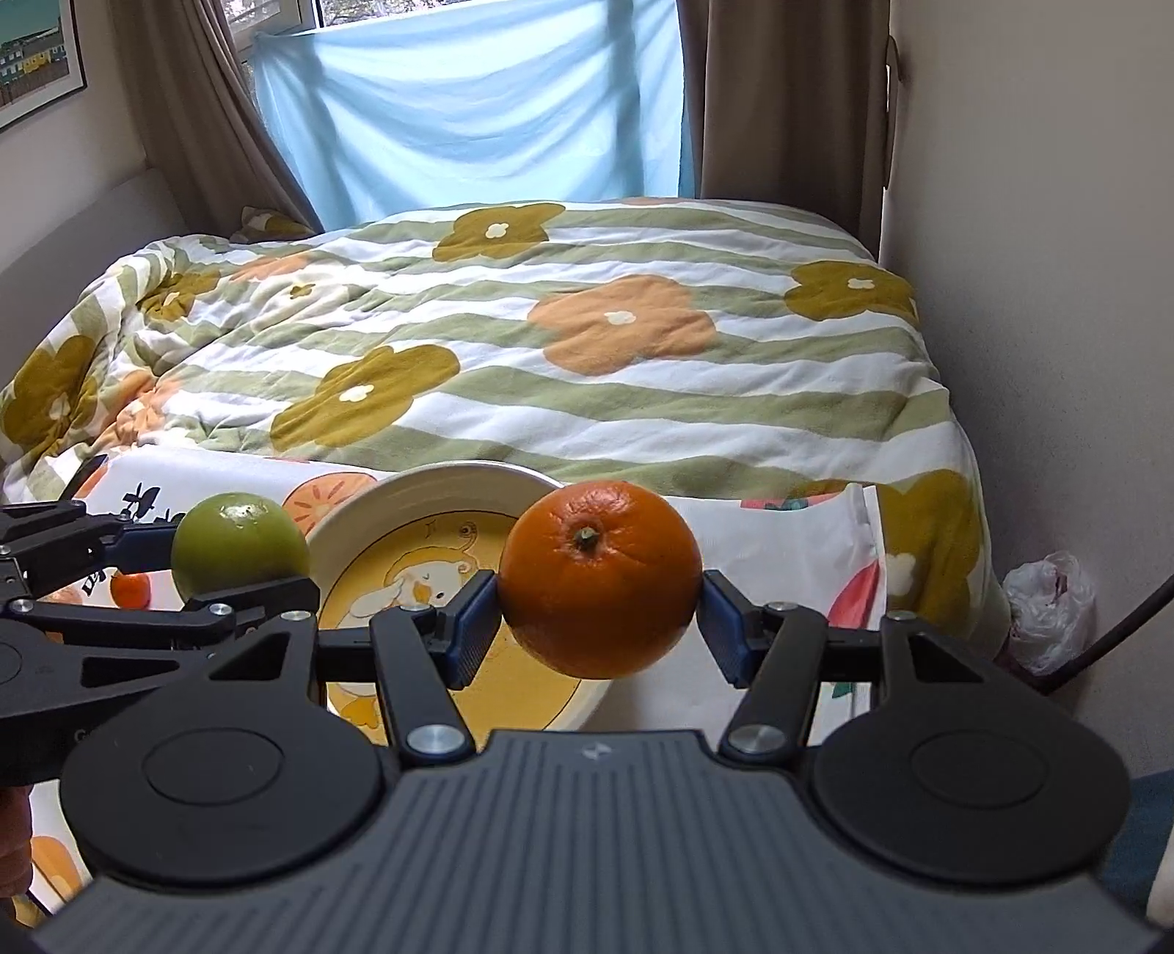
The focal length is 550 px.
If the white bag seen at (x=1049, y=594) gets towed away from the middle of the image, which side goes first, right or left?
right
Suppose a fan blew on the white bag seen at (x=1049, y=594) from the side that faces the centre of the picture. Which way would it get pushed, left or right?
right
